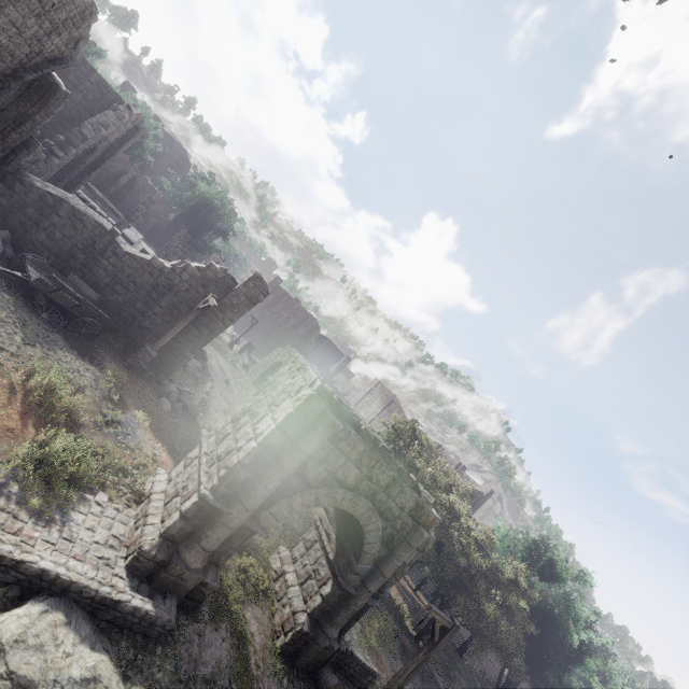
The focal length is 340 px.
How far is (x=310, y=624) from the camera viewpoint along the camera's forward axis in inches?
420

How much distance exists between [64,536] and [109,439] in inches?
138

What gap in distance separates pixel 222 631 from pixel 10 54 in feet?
51.8

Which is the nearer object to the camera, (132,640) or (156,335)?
(132,640)

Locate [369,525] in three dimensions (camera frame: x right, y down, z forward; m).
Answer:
(0.76, 5.48, 10.41)

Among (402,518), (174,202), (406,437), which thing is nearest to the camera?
(402,518)

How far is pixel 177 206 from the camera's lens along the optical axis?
4306 cm

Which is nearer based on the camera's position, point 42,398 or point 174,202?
point 42,398

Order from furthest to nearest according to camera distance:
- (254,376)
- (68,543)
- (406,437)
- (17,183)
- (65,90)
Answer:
(254,376)
(406,437)
(17,183)
(65,90)
(68,543)

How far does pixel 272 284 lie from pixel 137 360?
1864 inches

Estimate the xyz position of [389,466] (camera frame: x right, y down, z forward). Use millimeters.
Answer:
(1330, 3638, 10258)

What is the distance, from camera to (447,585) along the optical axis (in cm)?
2053

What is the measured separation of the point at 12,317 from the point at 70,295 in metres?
2.08

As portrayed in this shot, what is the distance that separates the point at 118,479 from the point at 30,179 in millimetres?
12262

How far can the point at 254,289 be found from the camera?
57.8 feet

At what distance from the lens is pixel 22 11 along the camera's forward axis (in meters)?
7.82

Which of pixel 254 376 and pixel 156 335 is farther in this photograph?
pixel 254 376

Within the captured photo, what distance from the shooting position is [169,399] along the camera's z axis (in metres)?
15.8

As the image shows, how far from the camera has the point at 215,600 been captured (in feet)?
31.3

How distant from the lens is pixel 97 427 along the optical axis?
10211 millimetres

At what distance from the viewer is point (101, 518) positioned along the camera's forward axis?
27.2ft

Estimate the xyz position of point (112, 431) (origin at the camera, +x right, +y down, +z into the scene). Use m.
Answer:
(-7.10, 2.65, 10.55)

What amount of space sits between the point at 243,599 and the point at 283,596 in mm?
1618
